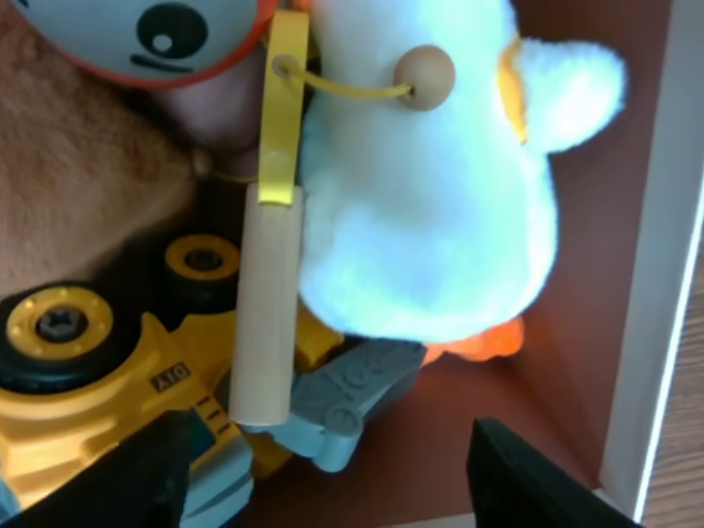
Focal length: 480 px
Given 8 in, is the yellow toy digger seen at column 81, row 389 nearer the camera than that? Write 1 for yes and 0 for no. 1
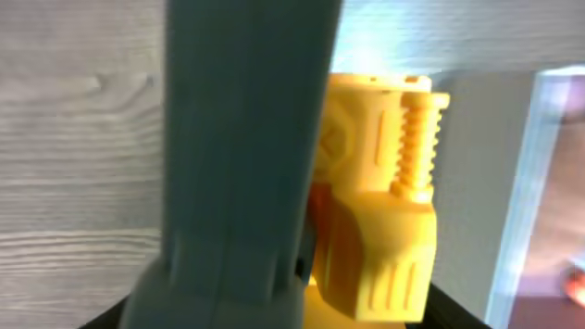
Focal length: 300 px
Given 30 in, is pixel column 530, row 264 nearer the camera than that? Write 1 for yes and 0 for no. 1
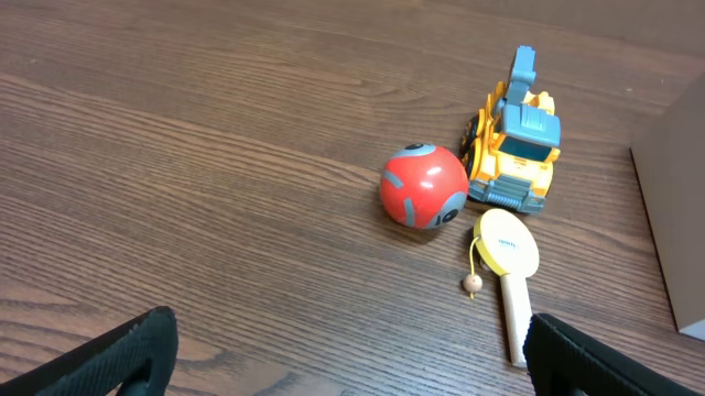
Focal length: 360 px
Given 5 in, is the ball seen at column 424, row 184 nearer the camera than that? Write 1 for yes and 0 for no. 0
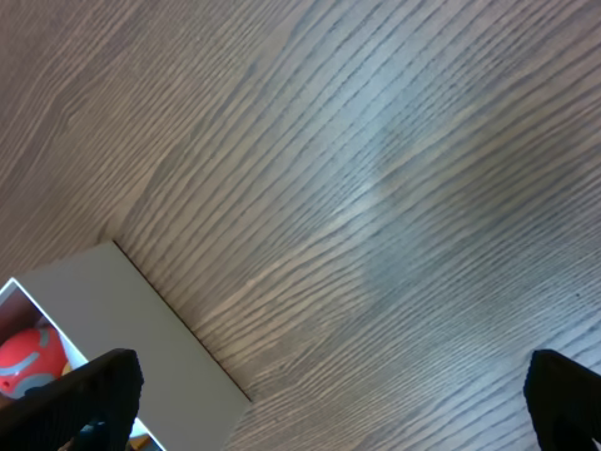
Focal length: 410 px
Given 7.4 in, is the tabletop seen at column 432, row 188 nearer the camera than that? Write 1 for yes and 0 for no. 0
